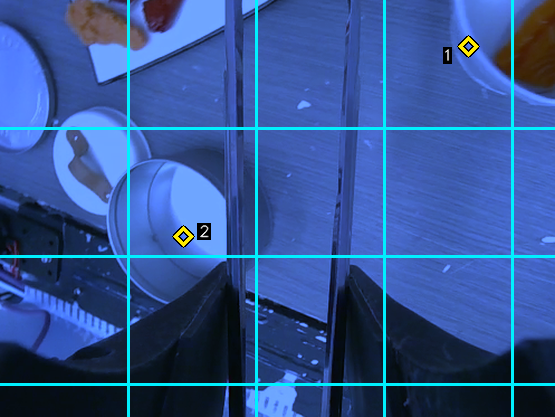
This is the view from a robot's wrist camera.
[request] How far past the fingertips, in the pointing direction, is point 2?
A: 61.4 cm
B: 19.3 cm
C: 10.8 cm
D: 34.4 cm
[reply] B
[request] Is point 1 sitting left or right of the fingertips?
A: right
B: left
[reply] A
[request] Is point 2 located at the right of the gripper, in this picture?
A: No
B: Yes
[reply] A
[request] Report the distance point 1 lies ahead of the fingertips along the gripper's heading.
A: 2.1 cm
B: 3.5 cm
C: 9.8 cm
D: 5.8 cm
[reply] C
